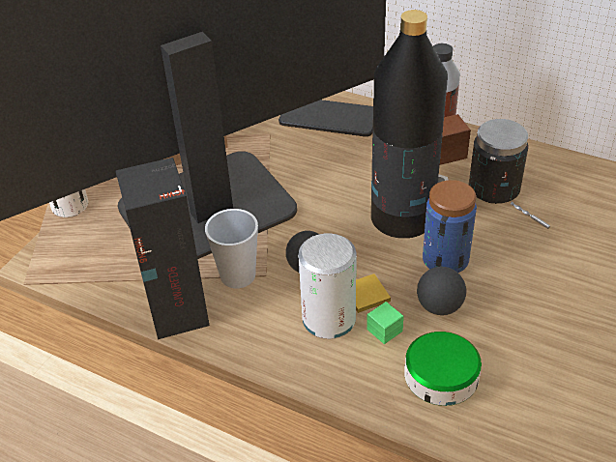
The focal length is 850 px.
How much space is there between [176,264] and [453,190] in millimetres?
347

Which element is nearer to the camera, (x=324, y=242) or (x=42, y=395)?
(x=42, y=395)

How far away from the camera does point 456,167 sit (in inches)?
49.37

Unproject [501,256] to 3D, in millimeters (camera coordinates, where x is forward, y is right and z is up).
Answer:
(1120, 254, -34)

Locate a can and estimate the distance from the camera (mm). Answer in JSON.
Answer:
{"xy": [442, 368], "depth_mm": 950}

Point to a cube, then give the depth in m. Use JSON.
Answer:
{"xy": [385, 323], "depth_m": 1.006}

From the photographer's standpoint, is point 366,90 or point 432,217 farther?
point 366,90

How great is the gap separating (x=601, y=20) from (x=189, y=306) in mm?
793

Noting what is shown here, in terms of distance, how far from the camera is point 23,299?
230.6cm

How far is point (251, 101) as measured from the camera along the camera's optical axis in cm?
112.3

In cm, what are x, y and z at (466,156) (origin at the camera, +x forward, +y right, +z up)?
(126.3, 23.5, 11.1)

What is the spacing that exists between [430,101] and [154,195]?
34.4 cm

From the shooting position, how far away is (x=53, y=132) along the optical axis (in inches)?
39.12

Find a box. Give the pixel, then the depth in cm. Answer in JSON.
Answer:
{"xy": [164, 245], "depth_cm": 93.9}

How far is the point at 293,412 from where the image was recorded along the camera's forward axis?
2015mm

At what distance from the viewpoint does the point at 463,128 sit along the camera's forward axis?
1232 millimetres

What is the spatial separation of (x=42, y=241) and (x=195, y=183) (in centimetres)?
23.8

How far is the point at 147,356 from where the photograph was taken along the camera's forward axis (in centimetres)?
215.1

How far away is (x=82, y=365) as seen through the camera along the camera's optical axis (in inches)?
84.07

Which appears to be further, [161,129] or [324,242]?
[161,129]
